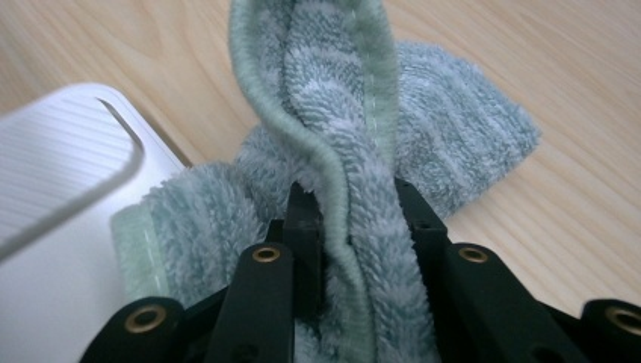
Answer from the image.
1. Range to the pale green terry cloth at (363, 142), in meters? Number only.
0.066
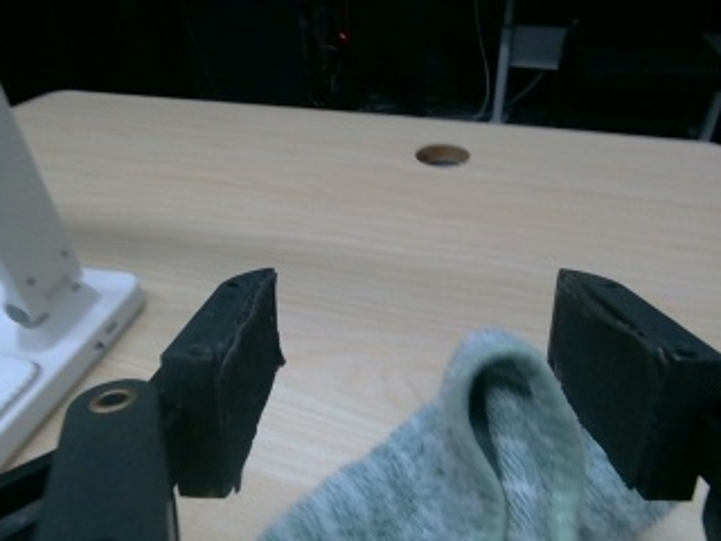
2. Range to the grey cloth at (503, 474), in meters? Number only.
0.157
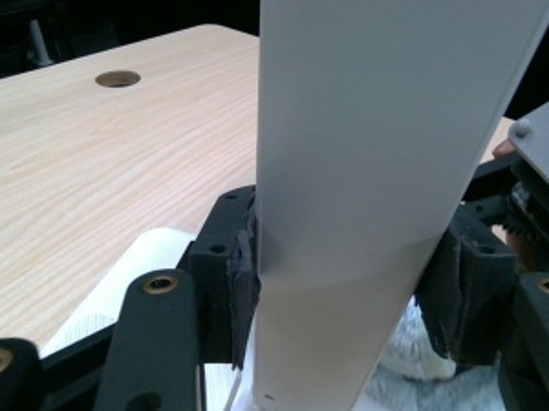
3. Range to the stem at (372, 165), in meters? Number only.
0.070
